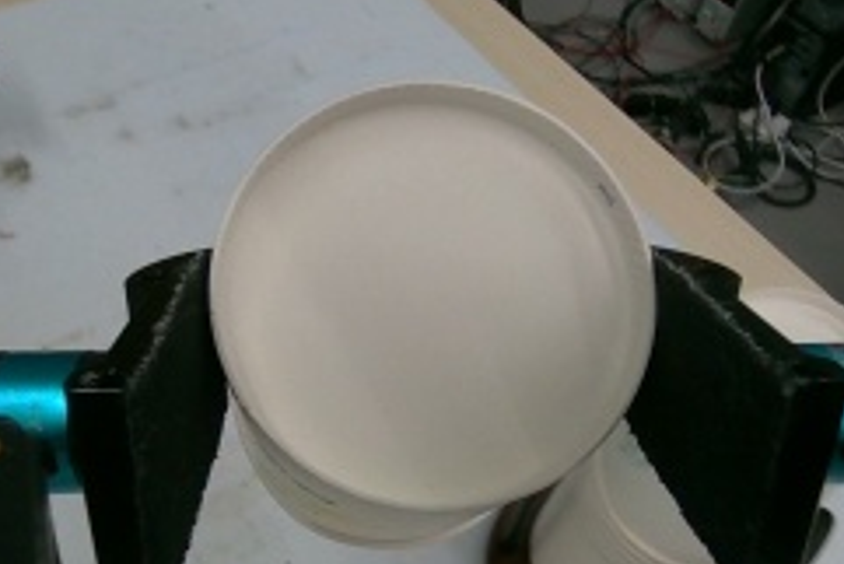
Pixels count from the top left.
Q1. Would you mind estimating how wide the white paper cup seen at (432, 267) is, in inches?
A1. Maybe 2.2 inches.

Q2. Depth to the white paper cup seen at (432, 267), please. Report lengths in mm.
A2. Roughly 100 millimetres.

